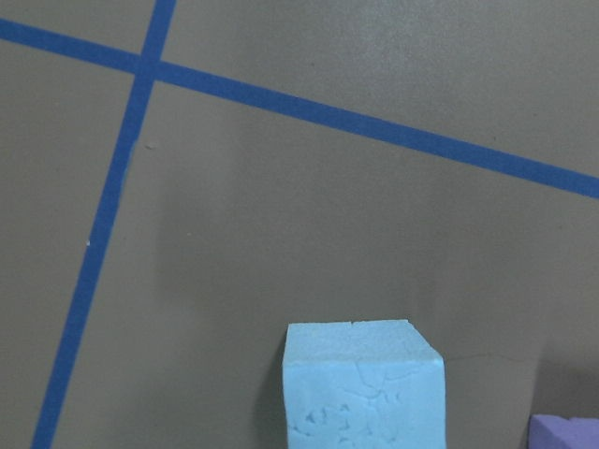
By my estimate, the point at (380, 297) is 215 mm from the camera.
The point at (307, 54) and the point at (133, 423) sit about 204 mm from each other.
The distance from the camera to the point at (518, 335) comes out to 215 mm.
